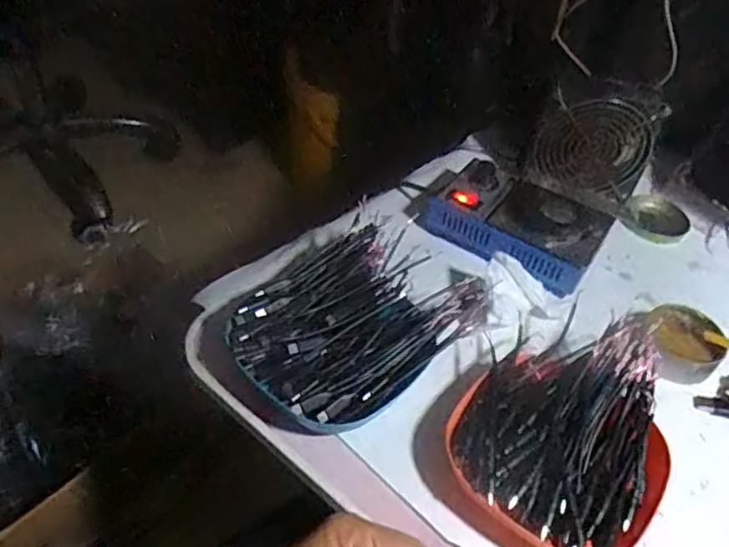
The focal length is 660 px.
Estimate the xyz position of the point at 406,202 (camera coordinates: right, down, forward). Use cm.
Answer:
(4.2, -7.1, 66.1)

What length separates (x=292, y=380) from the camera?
465 mm

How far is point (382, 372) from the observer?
0.48m

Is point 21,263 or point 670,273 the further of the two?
point 21,263

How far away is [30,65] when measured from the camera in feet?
3.42

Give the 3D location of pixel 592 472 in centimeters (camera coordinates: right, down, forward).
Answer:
(14.7, 12.9, 42.7)

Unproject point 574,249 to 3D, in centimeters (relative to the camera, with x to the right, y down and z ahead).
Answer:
(18.4, -2.1, 57.8)

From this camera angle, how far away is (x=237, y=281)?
56.4cm

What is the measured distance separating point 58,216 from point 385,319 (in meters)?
1.07

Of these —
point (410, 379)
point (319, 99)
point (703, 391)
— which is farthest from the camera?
point (319, 99)

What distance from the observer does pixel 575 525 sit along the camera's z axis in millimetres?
410

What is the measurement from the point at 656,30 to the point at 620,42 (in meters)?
0.04

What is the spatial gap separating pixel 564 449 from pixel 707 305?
26.2cm

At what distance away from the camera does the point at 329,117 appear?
1.12 metres

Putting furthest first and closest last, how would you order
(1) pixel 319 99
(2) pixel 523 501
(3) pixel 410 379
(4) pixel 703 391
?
1. (1) pixel 319 99
2. (4) pixel 703 391
3. (3) pixel 410 379
4. (2) pixel 523 501

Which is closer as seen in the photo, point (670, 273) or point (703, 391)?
point (703, 391)

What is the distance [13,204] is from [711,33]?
46.95 inches

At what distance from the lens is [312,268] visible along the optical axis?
1.734 feet

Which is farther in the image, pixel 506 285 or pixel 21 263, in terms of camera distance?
pixel 21 263

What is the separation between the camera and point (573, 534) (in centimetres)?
40.8

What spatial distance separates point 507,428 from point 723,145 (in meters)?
0.44

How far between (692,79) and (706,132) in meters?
0.06

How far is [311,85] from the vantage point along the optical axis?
1.08 meters
